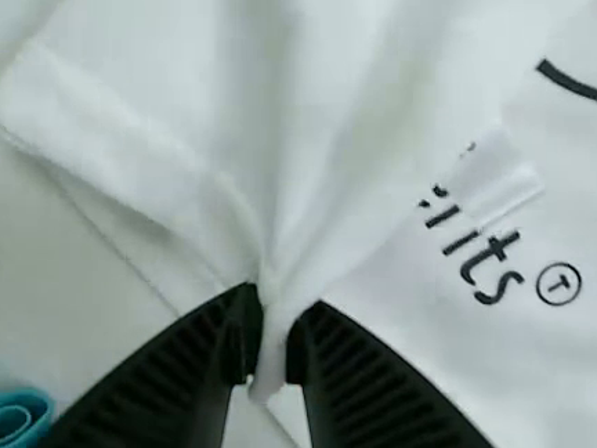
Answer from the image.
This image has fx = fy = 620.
Input: Estimate how far from the lens the spot at pixel (97, 89) is. Answer in mm. Number only.
Output: 143
Input: Estimate how far from the lens the spot at pixel (24, 244) is. Answer in mm. Number only.
Output: 162
Input: Estimate how far from the lens the spot at pixel (499, 307) is. Answer in mm. Number only.
Output: 171
Input: Estimate how far from the lens the spot at pixel (176, 150) is. Answer in mm. Number only.
Output: 146
Input: Estimate how far from the lens the spot at pixel (126, 389) is. Answer in mm. Number only.
Output: 98
Input: Estimate how far from the lens the spot at pixel (283, 423) is. Answer in mm. Number only.
Output: 188
Input: How far is the spot at pixel (97, 89) located from the spot at pixel (176, 150)? Answer in mm. Number only.
Output: 22
